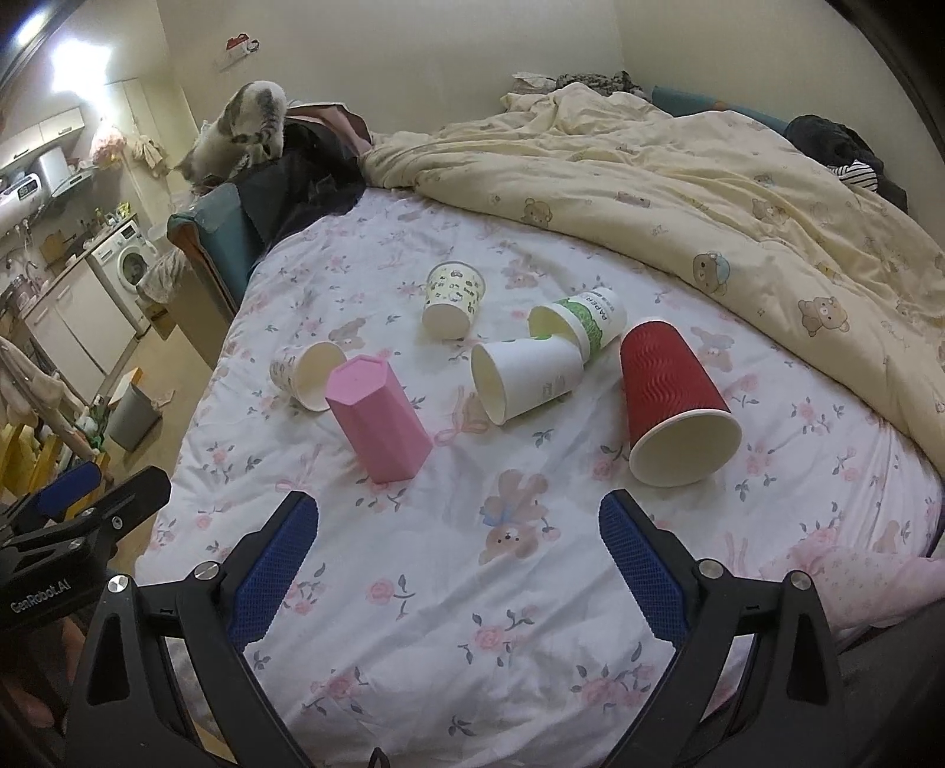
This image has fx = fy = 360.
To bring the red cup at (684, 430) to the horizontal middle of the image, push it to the left.
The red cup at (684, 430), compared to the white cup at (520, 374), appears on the right side in the image.
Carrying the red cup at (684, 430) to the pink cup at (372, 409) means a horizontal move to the left in the frame.
